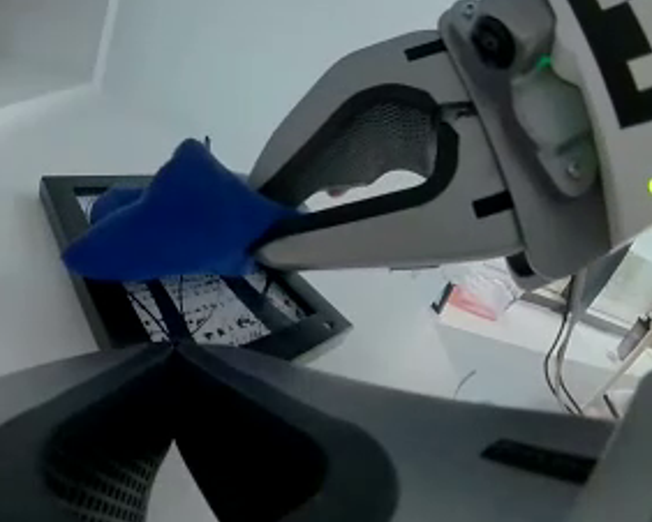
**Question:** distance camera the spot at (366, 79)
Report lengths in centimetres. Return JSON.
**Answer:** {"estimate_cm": 13.9}

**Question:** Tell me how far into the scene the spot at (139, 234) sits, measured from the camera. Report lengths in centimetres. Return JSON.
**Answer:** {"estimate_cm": 11.4}

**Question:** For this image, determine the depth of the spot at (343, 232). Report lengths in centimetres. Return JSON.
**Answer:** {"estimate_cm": 13.7}

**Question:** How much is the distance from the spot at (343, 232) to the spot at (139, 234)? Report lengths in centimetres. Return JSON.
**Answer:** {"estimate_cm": 7.5}

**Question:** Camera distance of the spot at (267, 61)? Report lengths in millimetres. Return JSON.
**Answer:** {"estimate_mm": 605}

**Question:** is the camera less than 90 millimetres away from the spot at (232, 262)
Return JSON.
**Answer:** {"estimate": false}

